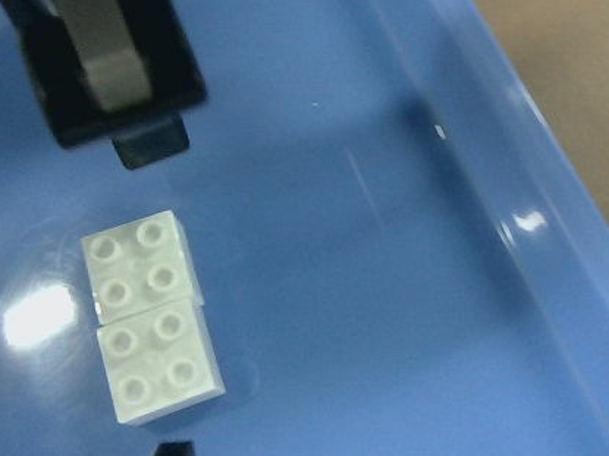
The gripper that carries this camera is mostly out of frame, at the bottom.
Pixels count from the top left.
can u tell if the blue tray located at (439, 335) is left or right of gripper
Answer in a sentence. Relative to the end effector, the blue tray located at (439, 335) falls on the right.
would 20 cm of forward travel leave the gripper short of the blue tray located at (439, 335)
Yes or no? No
